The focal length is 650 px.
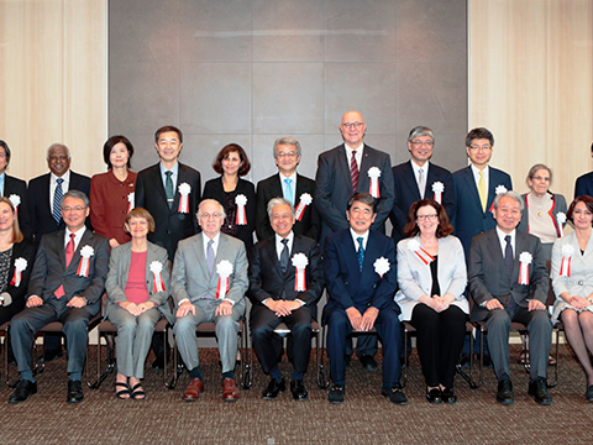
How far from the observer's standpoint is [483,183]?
206 inches

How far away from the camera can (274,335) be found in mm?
4581

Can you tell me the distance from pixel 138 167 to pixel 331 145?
186 centimetres

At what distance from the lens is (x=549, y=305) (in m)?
4.92

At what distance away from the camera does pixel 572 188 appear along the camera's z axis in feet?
21.0

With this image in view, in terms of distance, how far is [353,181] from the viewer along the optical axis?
16.9 feet

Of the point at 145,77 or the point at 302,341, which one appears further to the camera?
the point at 145,77

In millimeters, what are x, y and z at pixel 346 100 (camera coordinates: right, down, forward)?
(479, -1166, 6248)

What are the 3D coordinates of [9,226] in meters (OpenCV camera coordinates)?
(-2.09, 0.03, 4.72)

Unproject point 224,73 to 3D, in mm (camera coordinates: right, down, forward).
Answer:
(-692, -1424, 6223)

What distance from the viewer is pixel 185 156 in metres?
6.23

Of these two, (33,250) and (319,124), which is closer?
(33,250)

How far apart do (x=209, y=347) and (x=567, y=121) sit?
161 inches

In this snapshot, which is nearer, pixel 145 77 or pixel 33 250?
pixel 33 250

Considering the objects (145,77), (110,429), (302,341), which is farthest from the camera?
(145,77)

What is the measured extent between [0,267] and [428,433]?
125 inches

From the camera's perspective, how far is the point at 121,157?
519 cm

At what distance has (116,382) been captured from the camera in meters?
4.31

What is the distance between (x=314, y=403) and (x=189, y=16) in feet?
12.8

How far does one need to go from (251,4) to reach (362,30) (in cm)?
109

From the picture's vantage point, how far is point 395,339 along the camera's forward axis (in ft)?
14.2

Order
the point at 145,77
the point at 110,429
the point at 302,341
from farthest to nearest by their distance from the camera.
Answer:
the point at 145,77, the point at 302,341, the point at 110,429

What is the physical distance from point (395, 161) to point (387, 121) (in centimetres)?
39
